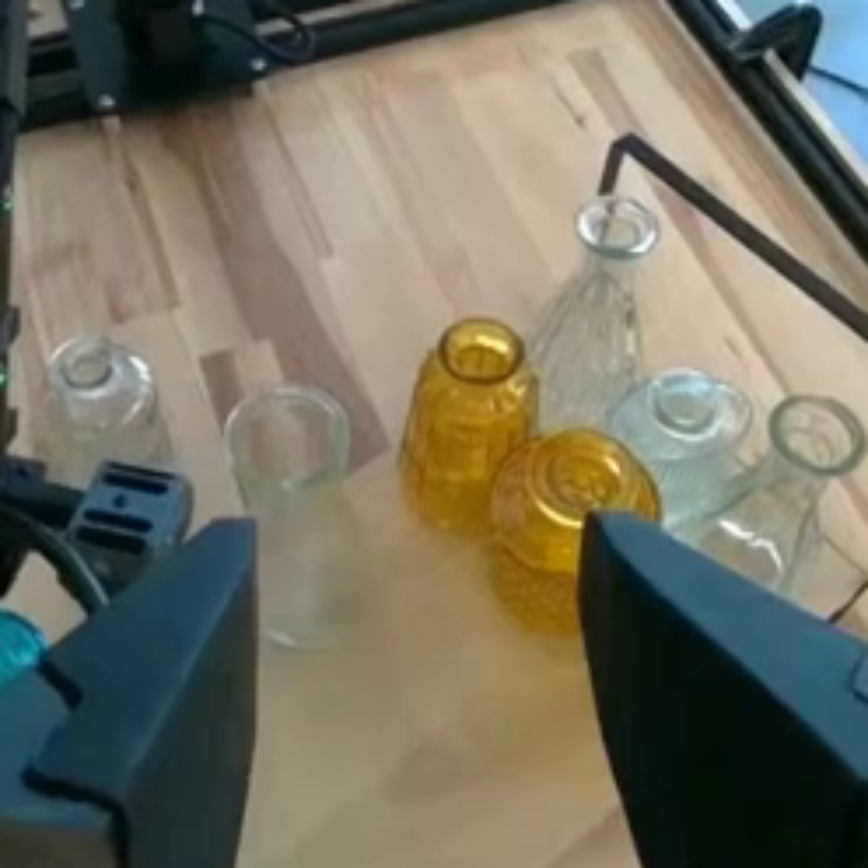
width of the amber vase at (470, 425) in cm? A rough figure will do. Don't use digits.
five centimetres
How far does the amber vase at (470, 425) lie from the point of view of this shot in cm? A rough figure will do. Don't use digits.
forty-nine centimetres
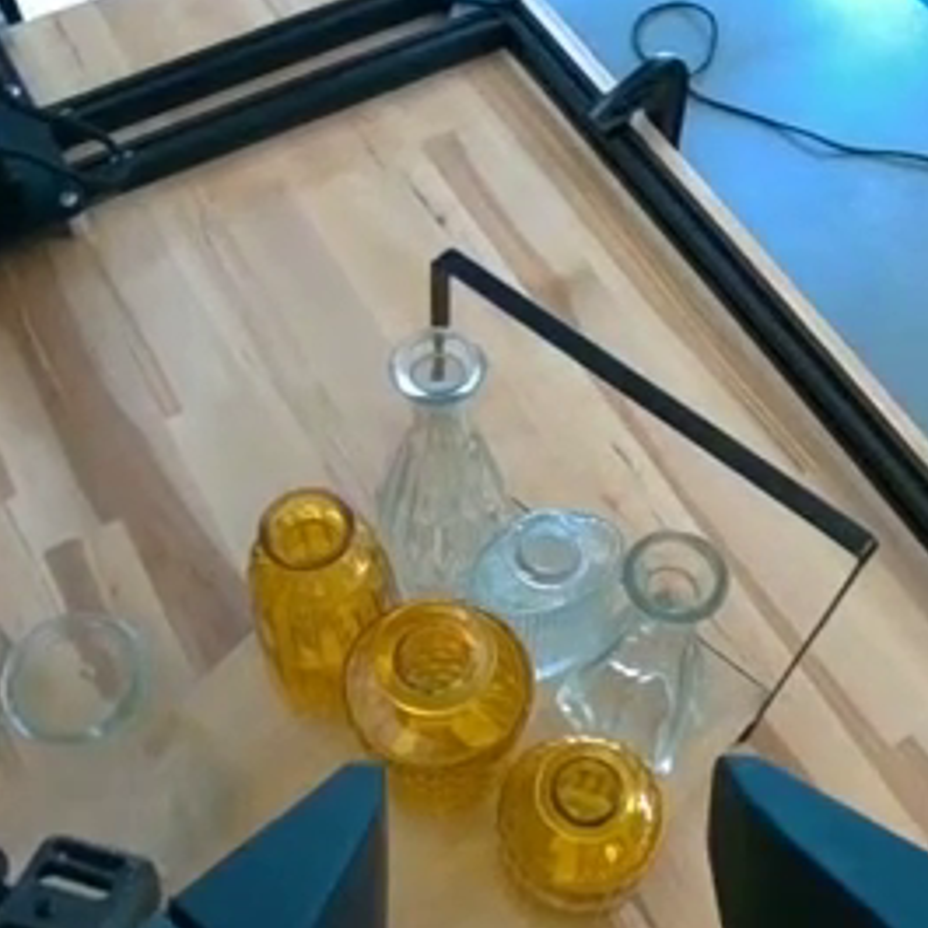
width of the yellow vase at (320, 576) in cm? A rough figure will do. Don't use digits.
five centimetres
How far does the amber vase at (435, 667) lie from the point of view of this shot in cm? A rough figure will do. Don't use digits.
forty-two centimetres
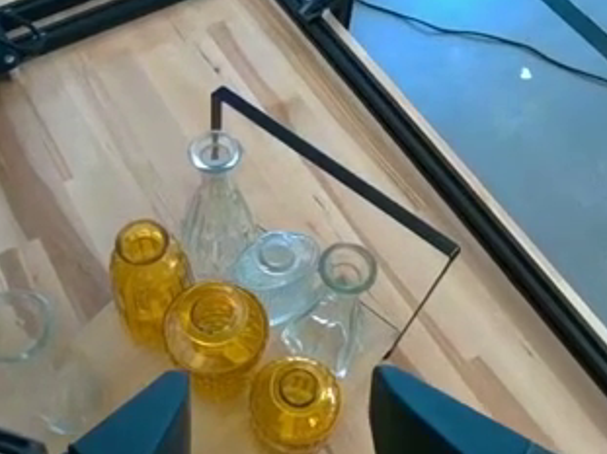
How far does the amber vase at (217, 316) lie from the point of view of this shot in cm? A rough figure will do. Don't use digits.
forty-two centimetres
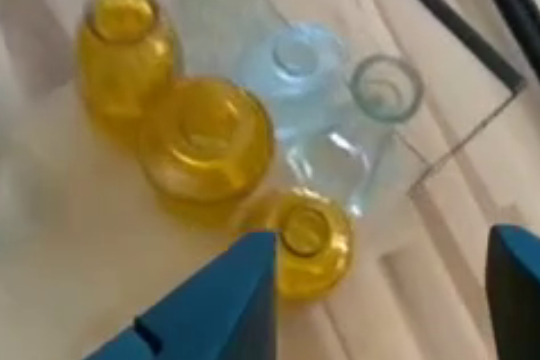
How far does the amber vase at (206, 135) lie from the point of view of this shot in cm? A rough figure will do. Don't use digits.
thirty-seven centimetres
